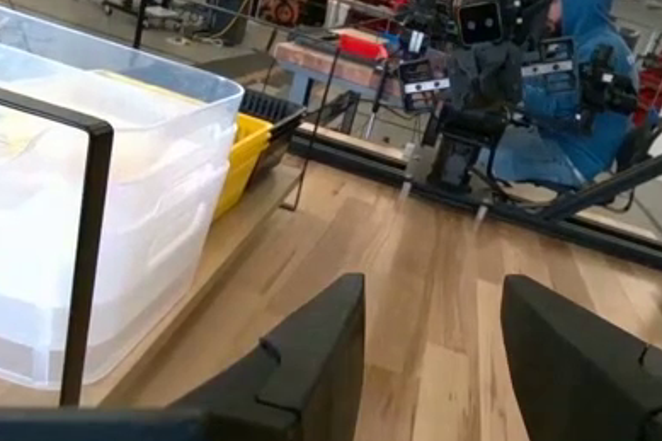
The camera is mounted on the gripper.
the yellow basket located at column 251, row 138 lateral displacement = Left: 11.7 centimeters
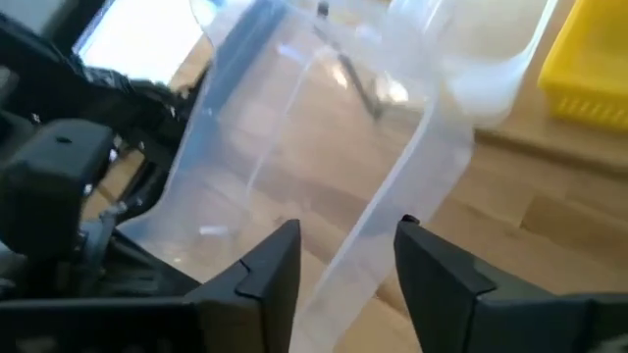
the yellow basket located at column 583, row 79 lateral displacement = Right: 17.5 centimeters
